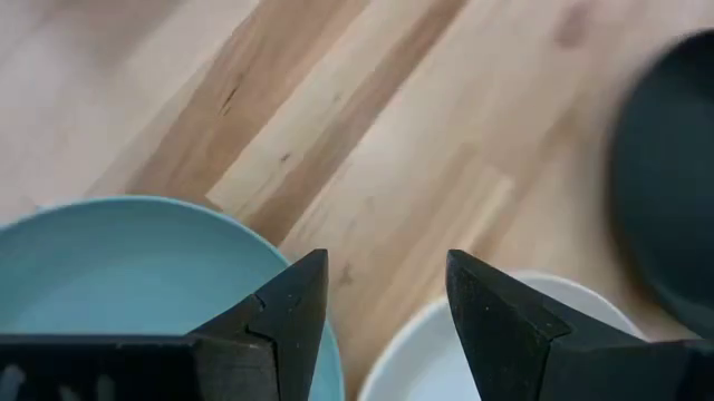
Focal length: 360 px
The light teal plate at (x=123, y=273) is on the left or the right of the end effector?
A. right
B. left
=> B.
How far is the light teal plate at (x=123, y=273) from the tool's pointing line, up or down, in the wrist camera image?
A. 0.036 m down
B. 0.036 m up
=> A.
